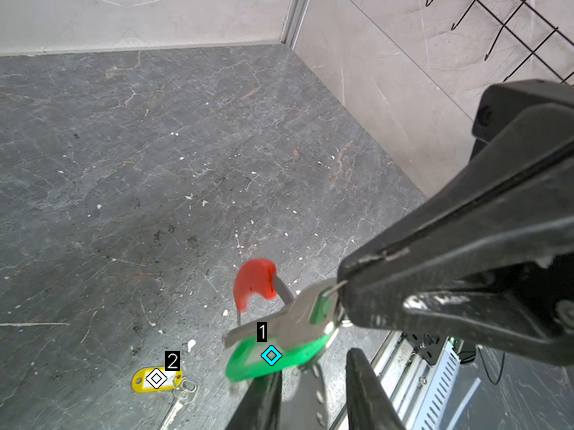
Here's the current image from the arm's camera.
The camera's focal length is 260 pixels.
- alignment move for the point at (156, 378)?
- Left 18 centimeters, down 19 centimeters.
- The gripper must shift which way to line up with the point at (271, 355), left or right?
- Left.
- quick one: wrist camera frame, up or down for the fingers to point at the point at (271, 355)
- Up.
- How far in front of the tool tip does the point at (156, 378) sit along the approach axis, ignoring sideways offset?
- 13 centimeters.
